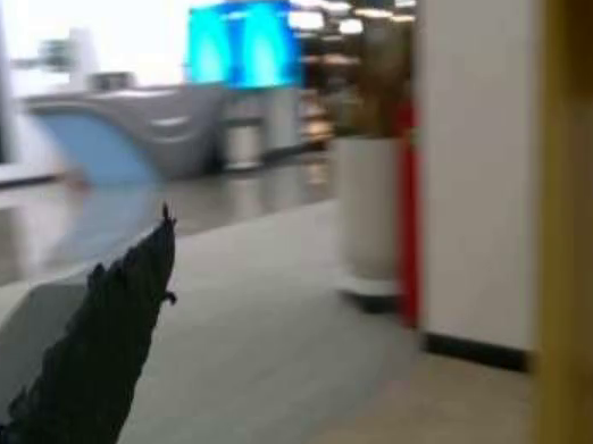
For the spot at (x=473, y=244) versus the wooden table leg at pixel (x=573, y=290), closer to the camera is the wooden table leg at pixel (x=573, y=290).
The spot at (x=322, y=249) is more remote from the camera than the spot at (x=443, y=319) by 1.4m.
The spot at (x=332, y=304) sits 2.0m from the camera.
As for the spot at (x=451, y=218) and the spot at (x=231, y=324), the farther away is the spot at (x=231, y=324).
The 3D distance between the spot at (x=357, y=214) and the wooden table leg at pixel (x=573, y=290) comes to 1.1m.
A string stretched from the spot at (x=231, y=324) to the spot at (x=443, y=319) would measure 0.8m.
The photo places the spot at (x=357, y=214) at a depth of 1.9m.
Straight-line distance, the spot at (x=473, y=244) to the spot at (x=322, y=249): 1.5m.
